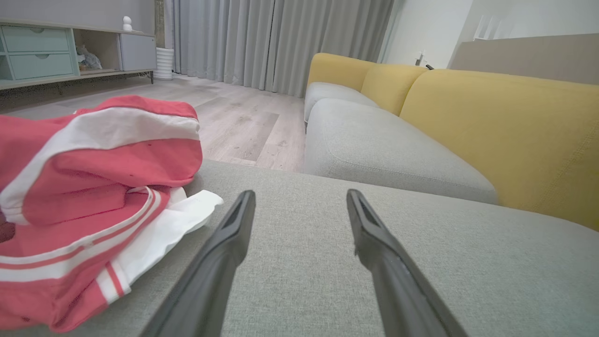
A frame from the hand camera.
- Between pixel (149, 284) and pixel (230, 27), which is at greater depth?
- pixel (230, 27)
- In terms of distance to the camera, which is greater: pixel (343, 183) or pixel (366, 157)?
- pixel (366, 157)
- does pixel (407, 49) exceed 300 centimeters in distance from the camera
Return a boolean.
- false
